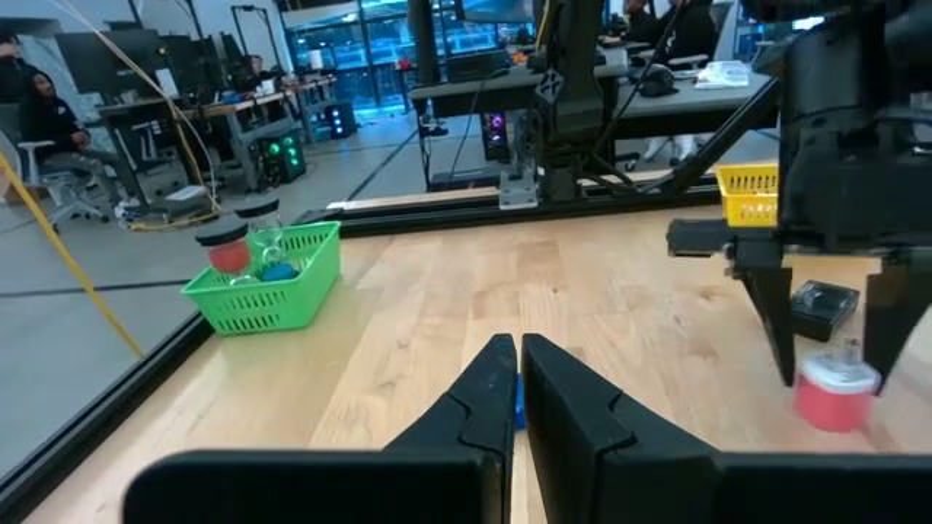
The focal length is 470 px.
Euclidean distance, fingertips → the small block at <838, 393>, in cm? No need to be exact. 24 cm.
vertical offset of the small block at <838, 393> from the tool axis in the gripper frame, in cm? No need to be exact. Down by 10 cm.
